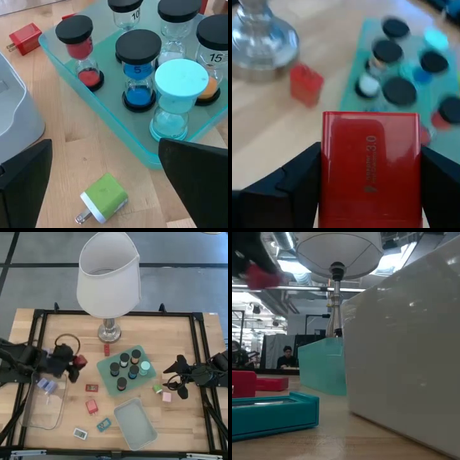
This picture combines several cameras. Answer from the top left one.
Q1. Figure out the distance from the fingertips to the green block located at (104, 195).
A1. approx. 11.1 cm

